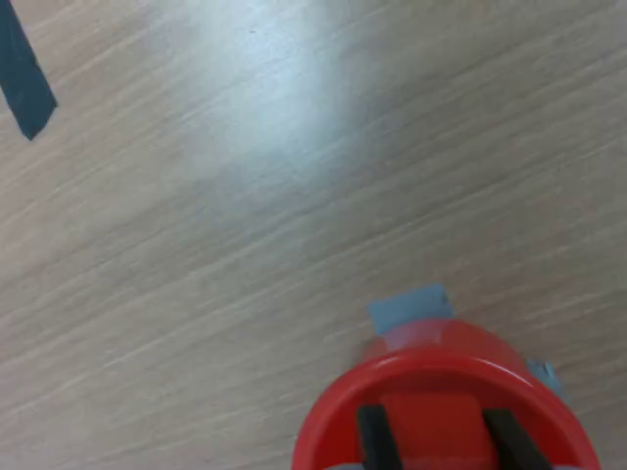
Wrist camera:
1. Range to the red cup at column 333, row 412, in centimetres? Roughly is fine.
Looks like 19 centimetres.
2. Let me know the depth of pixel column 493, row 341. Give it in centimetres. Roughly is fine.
23 centimetres.
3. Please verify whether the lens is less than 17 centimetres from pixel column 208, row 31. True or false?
false
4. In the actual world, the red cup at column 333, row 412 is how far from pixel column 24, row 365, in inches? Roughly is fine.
approx 7 inches
